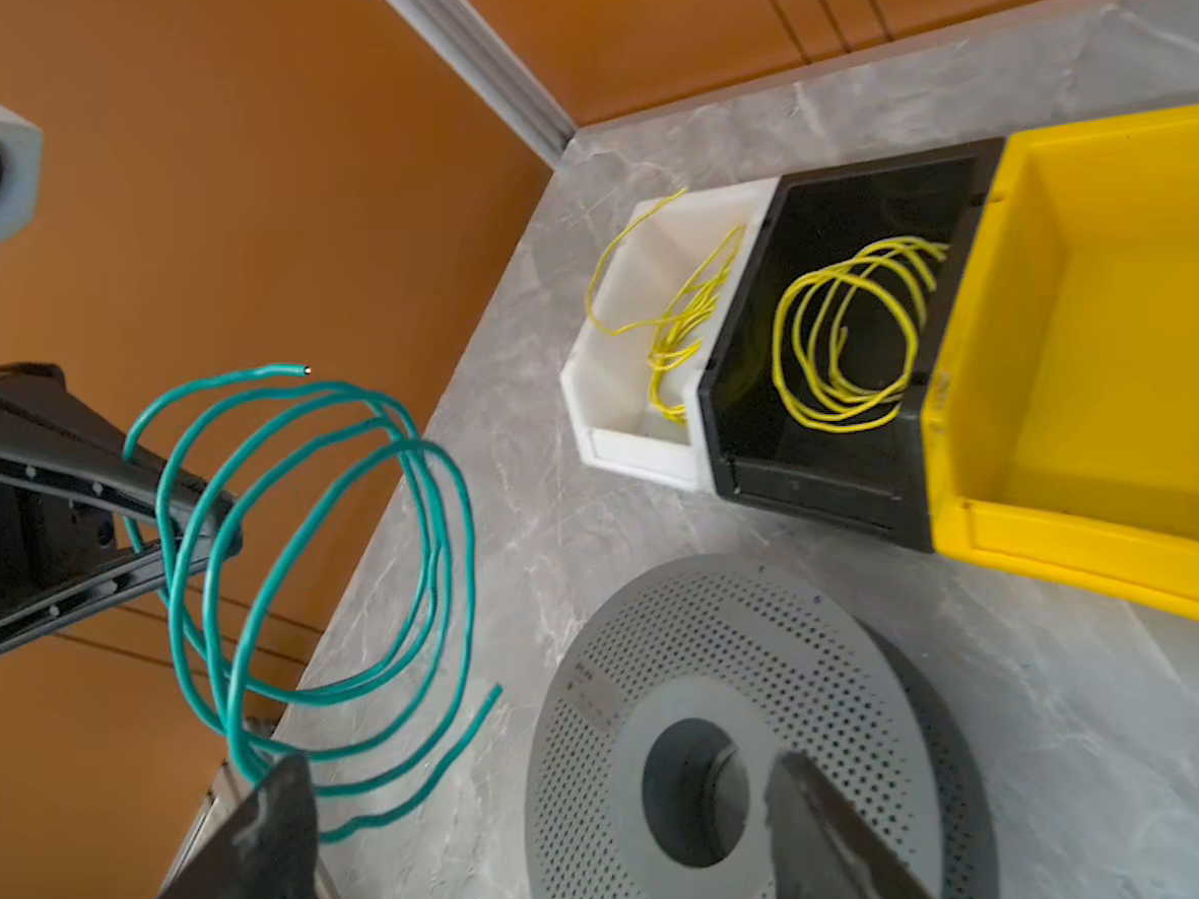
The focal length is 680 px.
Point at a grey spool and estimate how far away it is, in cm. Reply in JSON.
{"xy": [716, 673], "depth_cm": 31.5}
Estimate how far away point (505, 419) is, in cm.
65.1
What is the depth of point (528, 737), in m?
0.463
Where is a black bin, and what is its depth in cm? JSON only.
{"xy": [844, 478], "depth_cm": 33.7}
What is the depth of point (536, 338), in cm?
67.5
